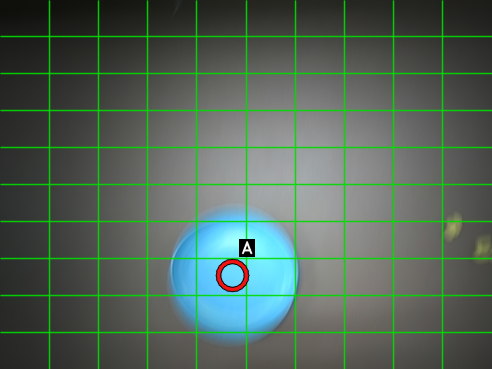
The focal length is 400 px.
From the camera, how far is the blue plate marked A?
Estimated at 630 mm.

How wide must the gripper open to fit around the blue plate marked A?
My estimate is 200 mm.

